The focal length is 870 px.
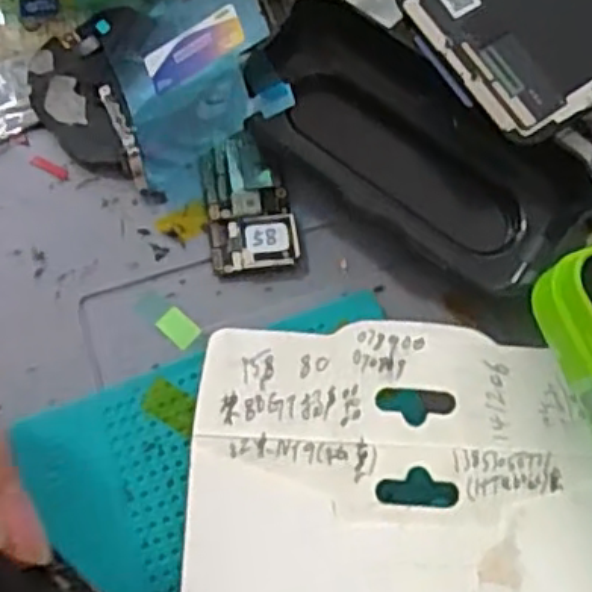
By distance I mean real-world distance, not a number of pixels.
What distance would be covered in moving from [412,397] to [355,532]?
0.038 meters

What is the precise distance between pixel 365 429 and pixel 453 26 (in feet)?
0.406

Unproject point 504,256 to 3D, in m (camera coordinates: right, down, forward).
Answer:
(0.063, -0.013, 0.270)

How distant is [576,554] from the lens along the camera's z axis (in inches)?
9.55

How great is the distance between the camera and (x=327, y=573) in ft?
0.762

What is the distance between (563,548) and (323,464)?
0.066 meters

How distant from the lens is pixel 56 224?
0.269 m

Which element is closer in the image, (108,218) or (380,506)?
(380,506)

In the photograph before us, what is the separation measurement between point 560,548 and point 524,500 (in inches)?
0.56

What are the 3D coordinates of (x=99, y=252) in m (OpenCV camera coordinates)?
(-0.060, -0.014, 0.267)

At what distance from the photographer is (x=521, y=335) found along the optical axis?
0.833 feet

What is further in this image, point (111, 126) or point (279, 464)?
point (111, 126)

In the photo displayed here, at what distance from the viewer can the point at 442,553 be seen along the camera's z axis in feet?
0.780

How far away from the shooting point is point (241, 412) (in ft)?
0.784

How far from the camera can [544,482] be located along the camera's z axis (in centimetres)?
24.7

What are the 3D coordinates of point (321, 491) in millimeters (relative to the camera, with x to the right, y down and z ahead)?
(6, 49, 237)

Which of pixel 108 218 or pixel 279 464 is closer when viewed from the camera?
pixel 279 464

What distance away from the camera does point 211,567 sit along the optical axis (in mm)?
229

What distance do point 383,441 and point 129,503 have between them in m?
0.070

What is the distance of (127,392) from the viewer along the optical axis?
0.252 metres
